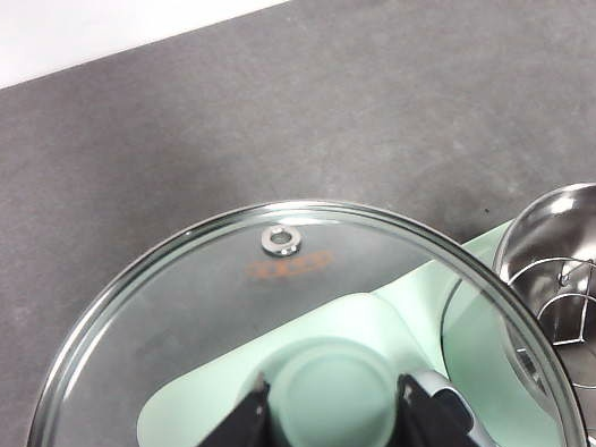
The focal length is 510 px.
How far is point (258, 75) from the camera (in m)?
0.477
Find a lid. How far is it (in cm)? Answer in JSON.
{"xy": [400, 303], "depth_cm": 34.5}
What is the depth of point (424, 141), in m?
0.471
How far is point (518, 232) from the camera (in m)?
0.285
